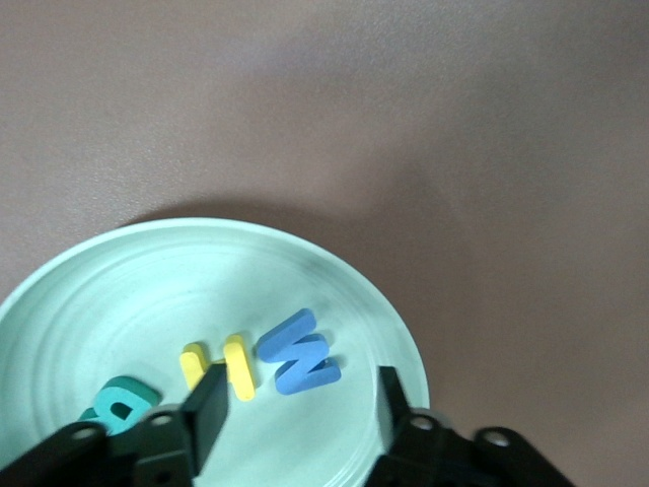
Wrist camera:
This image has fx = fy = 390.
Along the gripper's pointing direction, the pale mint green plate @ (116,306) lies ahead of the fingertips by 1.7 cm.
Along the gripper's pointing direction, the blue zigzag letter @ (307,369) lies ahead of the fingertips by 2.6 cm.
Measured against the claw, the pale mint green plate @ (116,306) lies left.
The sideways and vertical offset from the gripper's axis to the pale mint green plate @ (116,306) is 8.6 cm to the left and 3.4 cm up.
